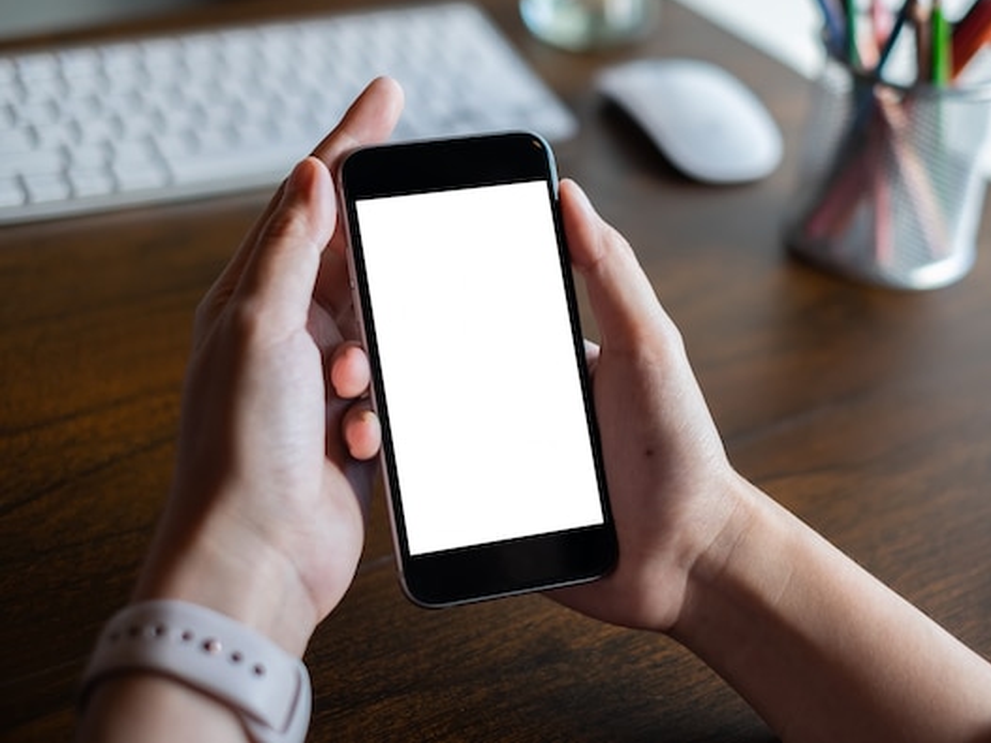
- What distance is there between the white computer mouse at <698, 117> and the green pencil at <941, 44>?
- 137 millimeters
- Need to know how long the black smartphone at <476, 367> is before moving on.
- 144 millimeters
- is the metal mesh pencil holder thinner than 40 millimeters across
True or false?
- false
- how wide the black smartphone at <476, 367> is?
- 66 millimeters
